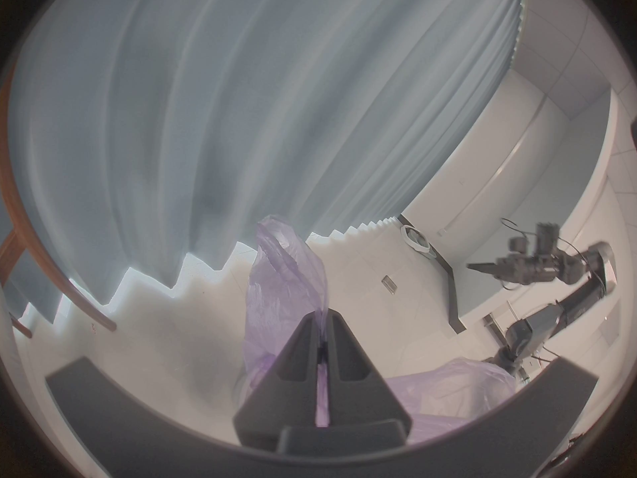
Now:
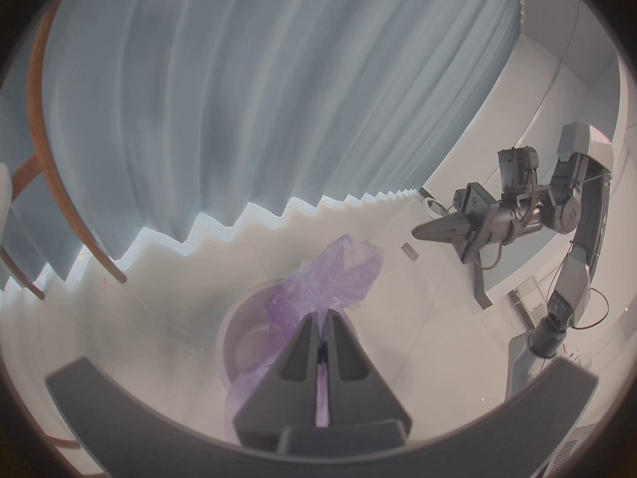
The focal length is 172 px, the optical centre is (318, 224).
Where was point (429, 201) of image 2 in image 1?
[407, 228]
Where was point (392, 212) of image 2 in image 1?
[373, 243]
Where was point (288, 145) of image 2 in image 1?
[283, 192]
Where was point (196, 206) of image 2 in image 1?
[184, 249]
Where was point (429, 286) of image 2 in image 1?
[406, 317]
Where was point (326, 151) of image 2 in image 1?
[318, 193]
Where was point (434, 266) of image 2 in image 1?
[411, 296]
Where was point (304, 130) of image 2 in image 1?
[301, 180]
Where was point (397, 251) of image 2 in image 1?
[377, 284]
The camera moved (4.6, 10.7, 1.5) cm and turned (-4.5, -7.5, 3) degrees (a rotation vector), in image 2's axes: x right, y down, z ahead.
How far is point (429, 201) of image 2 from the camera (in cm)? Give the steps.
In image 1: (407, 228)
Lens distortion: too large to triangulate
Depth ~ 174.4 cm
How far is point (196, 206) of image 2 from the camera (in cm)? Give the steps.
In image 1: (184, 249)
Lens distortion: too large to triangulate
Depth ~ 45.9 cm
